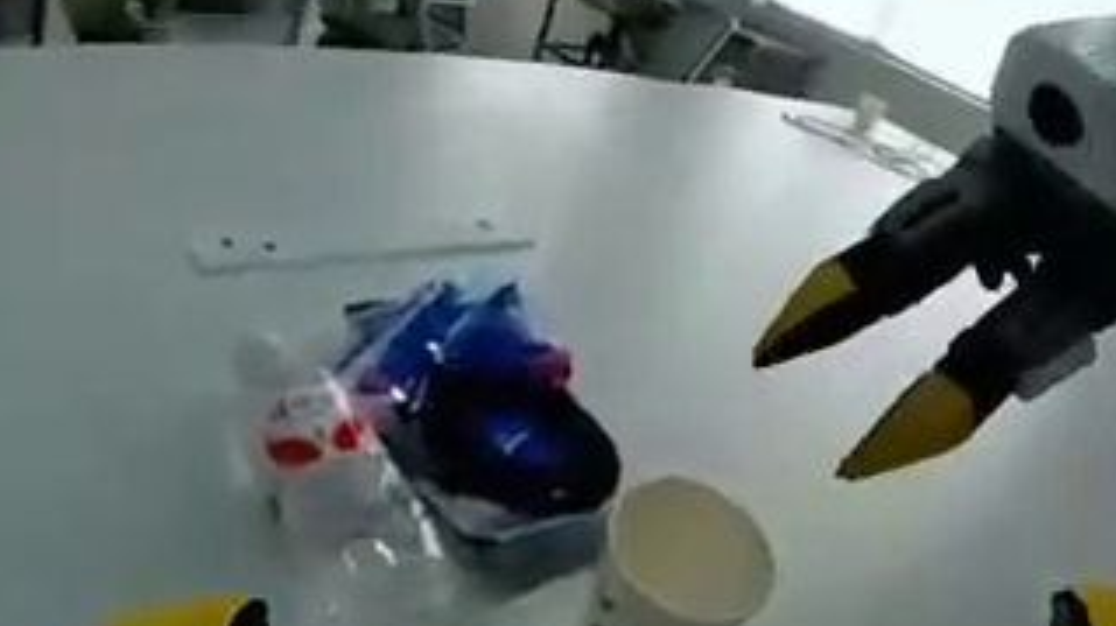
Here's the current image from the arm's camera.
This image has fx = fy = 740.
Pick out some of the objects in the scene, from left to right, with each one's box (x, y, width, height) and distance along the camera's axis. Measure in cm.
1. white power strip: [189, 213, 346, 63], 53.9 cm
2. blue plastic package: [336, 280, 234, 133], 41.9 cm
3. plastic container: [385, 423, 224, 175], 33.2 cm

